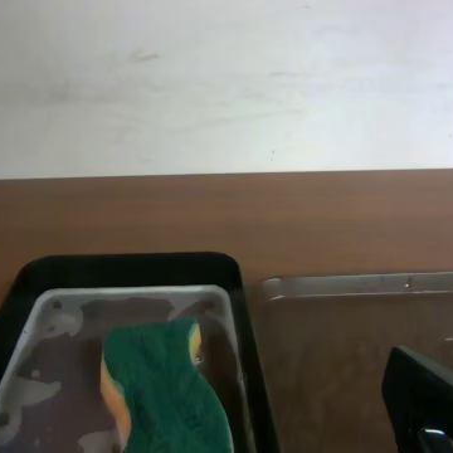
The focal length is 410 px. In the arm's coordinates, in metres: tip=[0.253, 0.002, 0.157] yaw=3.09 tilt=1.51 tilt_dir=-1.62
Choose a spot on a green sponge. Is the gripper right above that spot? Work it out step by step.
Green sponge: pixel (161, 400)
Going straight down, the gripper lands: below the image
Error right in the image ≈ -0.016 m
Error up in the image ≈ 0.094 m
Image right, in the arm's axes = (cos(yaw), sin(yaw)) = (cos(3.09), sin(3.09)) = (-0.999, 0.052)
Image up, in the arm's axes = (-sin(yaw), cos(yaw)) = (-0.052, -0.999)
Move = error right × image right + error up × image up = -0.016 × (-0.999, 0.052) + 0.094 × (-0.052, -0.999) = (0.011, -0.095) m
Target = tip + move = (0.253, 0.002) + (0.011, -0.095) = (0.264, -0.093) m
Length of the move = √(0.011² + (-0.095)²) = 0.096 m
Lined up (within 0.02 m)? 0.096 ≥ 0.02, so no
